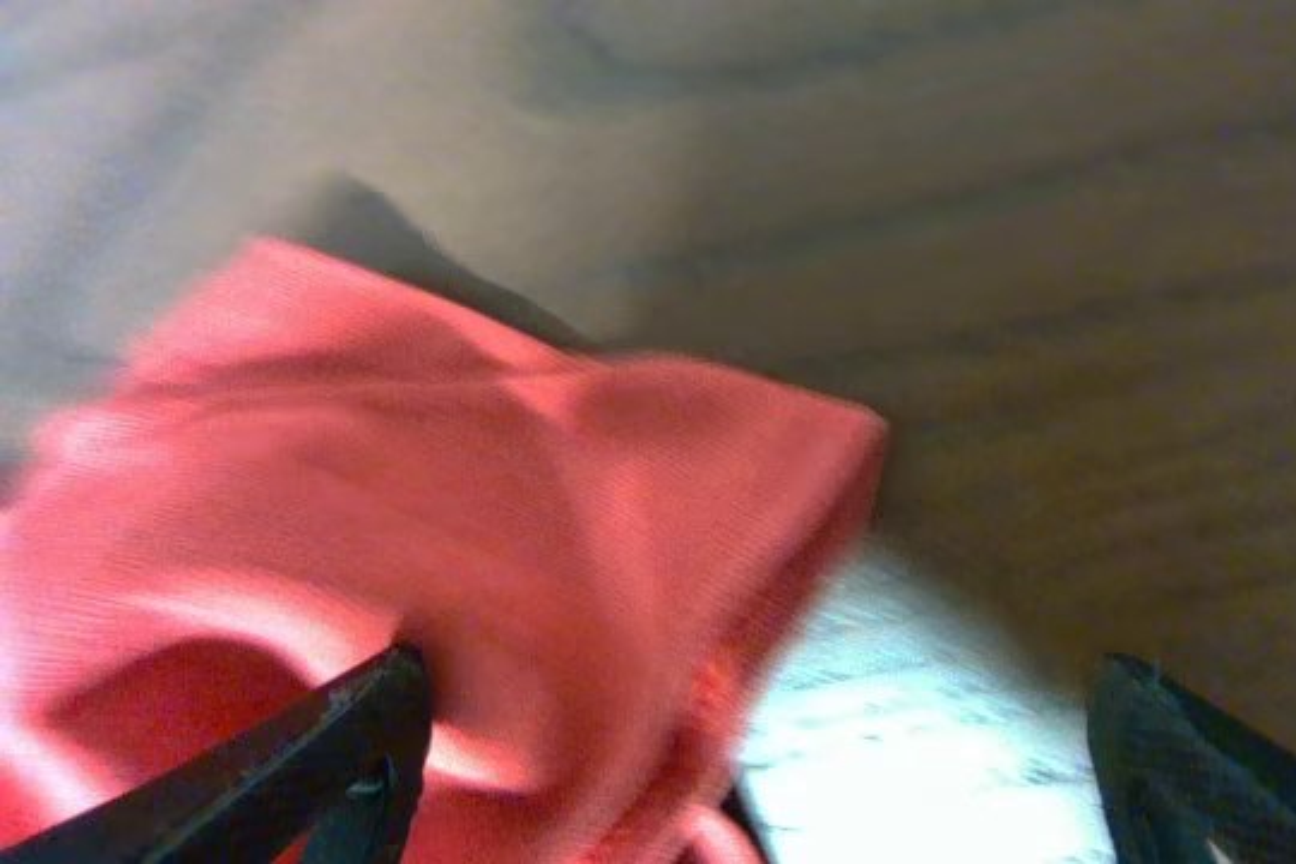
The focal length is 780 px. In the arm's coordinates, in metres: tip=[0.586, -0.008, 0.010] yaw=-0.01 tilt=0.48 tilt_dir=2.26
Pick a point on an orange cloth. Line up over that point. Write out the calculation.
Orange cloth: at (354, 476)
Spot straight below the gripper: (798, 664)
Gap right in the picture ≈ -0.057 m
Gap up in the picture ≈ 0.027 m
Picture right, in the arm's axes = (cos(yaw), sin(yaw)) = (cos(-0.01), sin(-0.01)) = (1.000, -0.010)
Picture up, in the arm's axes = (-sin(yaw), cos(yaw)) = (0.010, 1.000)
Move = gap right · picture right + gap up · picture up = -0.057 · (1.000, -0.010) + 0.027 · (0.010, 1.000) = (-0.057, 0.028) m
Goal = tip + move = (0.586, -0.008) + (-0.057, 0.028) = (0.529, 0.020) m
Length of the move = √((-0.057)² + 0.028²) = 0.064 m
Lined up to begin with (within 0.02 m)? 0.064 ≥ 0.02, so no
